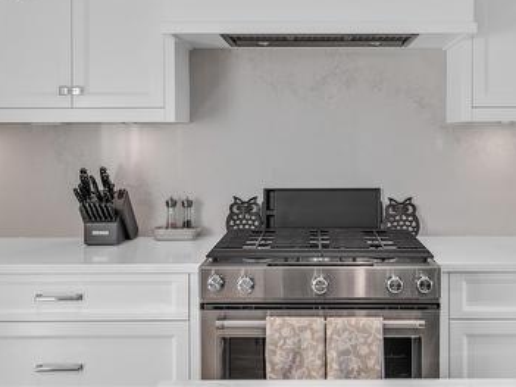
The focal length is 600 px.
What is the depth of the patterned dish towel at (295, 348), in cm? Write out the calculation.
Edges: (295, 316), (295, 379)
Real size across the line of sight ≈ 21.2 cm
Apparent size = 379 - 316 = 63 px
Distance from the camera = focal length · real size / apparent size = 600 · 21.2 / 63 = 201.9 cm
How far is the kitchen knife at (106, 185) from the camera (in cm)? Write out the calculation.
Edges: (102, 165), (110, 200)
Real size across the line of sight ≈ 15.2 cm
Apparent size = √((110 - 102)² + (200 - 165)²) = 36 px
Distance from the camera = focal length · real size / apparent size = 600 · 15.2 / 36 = 253.3 cm
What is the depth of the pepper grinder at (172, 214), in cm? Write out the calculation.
Edges: (171, 196), (171, 228)
Real size across the line of sight ≈ 14.7 cm
Apparent size = 228 - 196 = 32 px
Distance from the camera = focal length · real size / apparent size = 600 · 14.7 / 32 = 275.6 cm
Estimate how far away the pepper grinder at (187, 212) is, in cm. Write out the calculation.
Edges: (187, 197), (187, 228)
Real size across the line of sight ≈ 14.2 cm
Apparent size = 228 - 197 = 31 px
Distance from the camera = focal length · real size / apparent size = 600 · 14.2 / 31 = 274.8 cm
